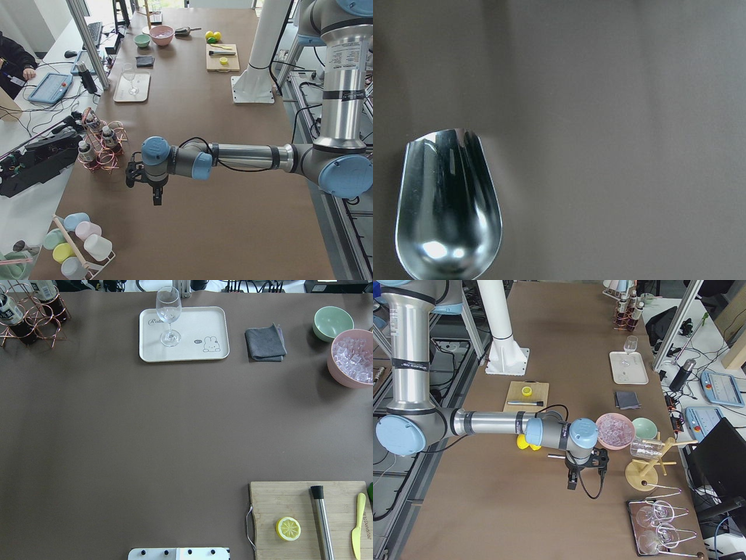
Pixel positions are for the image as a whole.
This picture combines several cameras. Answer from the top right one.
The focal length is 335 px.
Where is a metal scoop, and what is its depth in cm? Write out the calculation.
Position in the image: (447, 218)
Opposite edges: (396, 231), (501, 238)
Apparent span = √((501 − 396)² + (238 − 231)²) = 105 px
Actual span ≈ 9.3 cm
Distance = focal length × actual span ÷ apparent span = 335 × 9.3 ÷ 105 = 29.7 cm
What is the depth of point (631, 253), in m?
0.342
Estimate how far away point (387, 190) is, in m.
0.337
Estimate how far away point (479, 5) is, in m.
0.328
